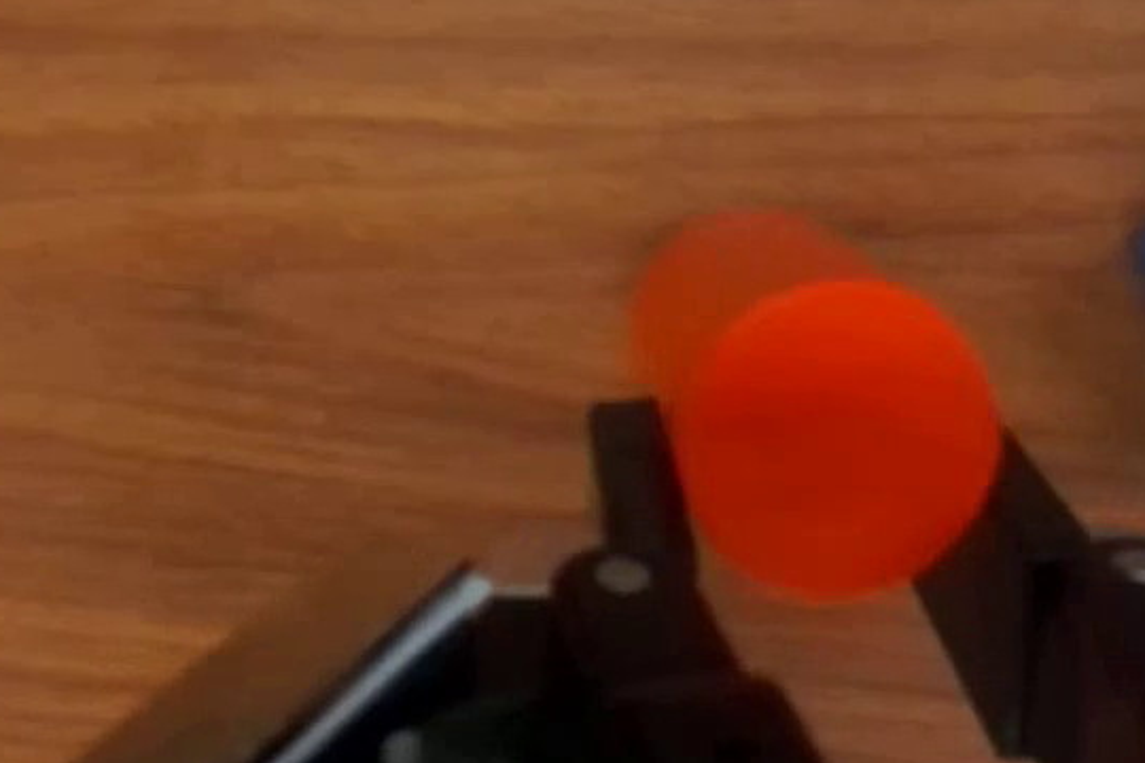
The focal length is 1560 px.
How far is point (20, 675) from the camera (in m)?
0.225
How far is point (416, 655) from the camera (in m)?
0.119
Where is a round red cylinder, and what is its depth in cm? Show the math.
Pixel: (834, 439)
Opposite edges: (671, 451), (967, 340)
Apparent size = √((967 − 671)² + (451 − 340)²) = 316 px
True size ≈ 3.0 cm
Depth = focal length × true size ÷ apparent size = 1560 × 3.0 ÷ 316 = 14.8 cm
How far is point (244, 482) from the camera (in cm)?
21.5
